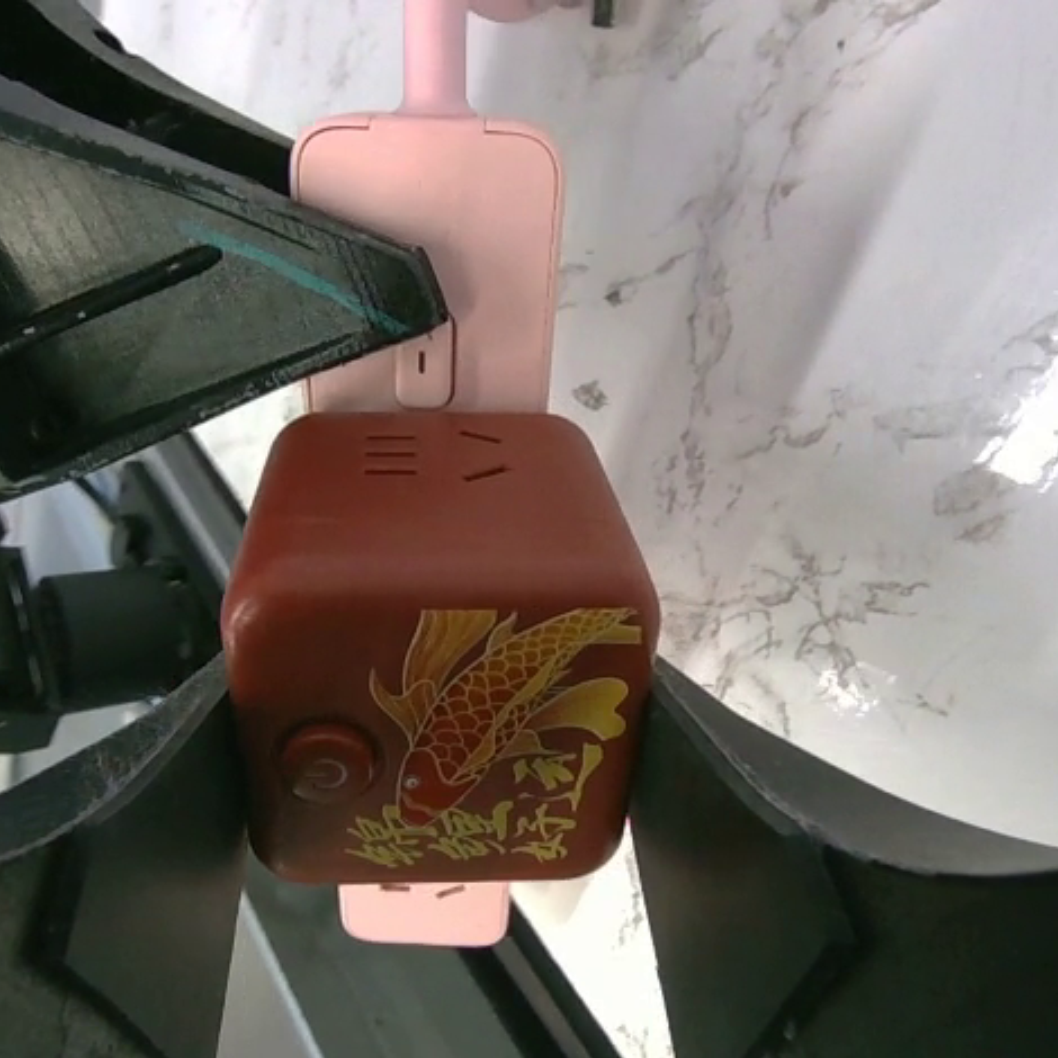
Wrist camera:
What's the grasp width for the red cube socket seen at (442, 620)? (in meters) 0.055 m
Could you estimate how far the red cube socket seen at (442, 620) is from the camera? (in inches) 4.3 in
